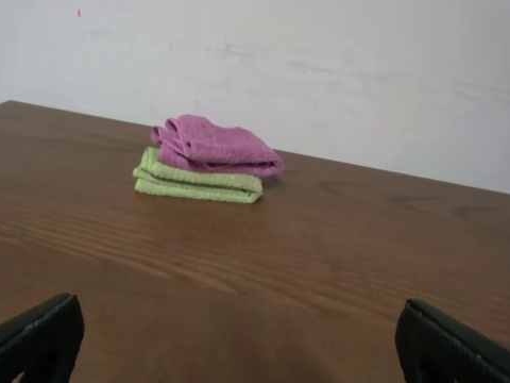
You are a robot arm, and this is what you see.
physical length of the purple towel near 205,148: 17 cm
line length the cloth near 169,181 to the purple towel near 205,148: 6 cm
